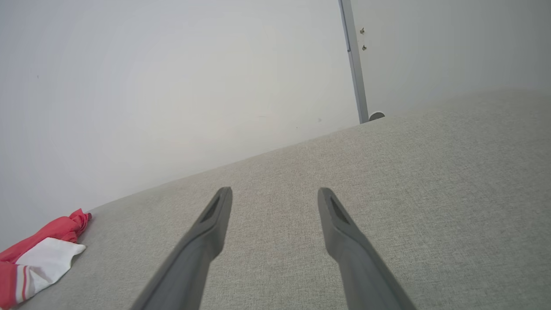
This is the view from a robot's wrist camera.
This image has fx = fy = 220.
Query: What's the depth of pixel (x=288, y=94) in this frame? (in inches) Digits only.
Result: 22
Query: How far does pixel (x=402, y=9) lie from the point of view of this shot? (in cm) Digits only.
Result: 50
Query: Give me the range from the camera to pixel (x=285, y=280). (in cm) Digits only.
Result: 20
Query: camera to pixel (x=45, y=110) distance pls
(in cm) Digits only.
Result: 59
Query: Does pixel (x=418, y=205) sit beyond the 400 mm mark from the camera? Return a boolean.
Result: False
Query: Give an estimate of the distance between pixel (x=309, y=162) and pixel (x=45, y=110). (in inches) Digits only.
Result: 30
